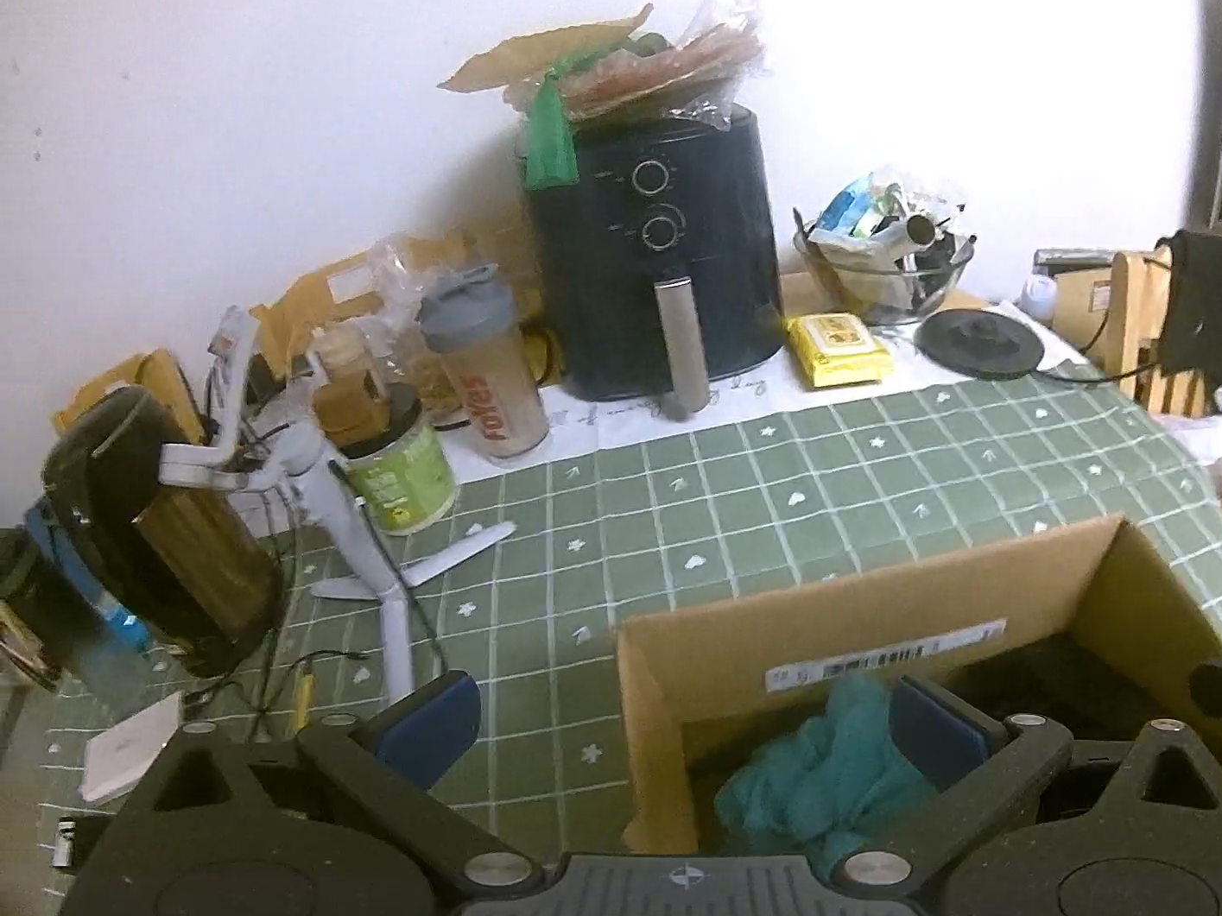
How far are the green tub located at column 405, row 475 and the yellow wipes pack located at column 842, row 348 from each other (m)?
0.457
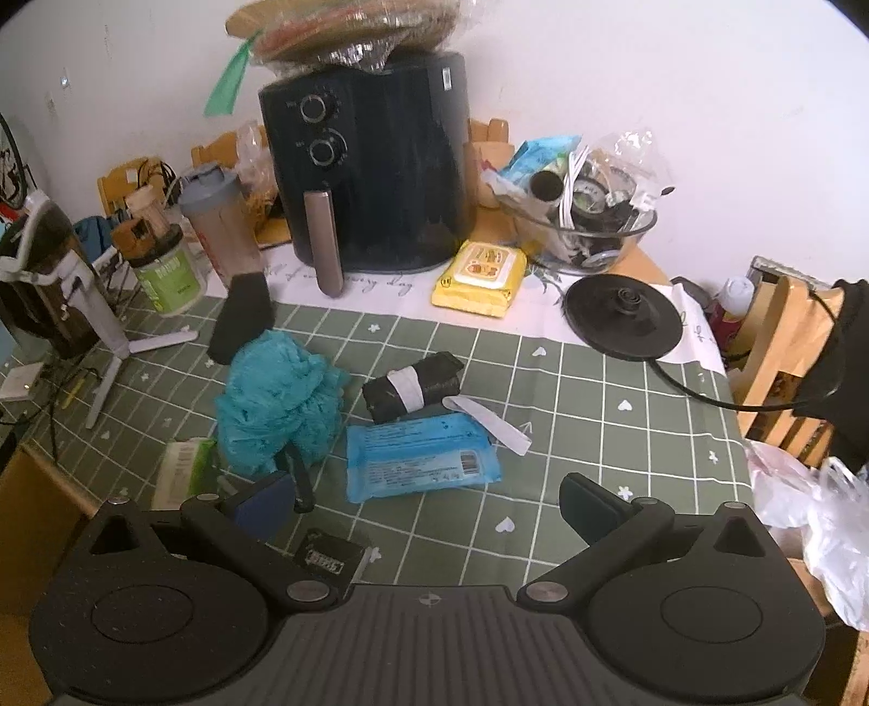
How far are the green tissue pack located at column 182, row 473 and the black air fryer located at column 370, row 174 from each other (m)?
0.380
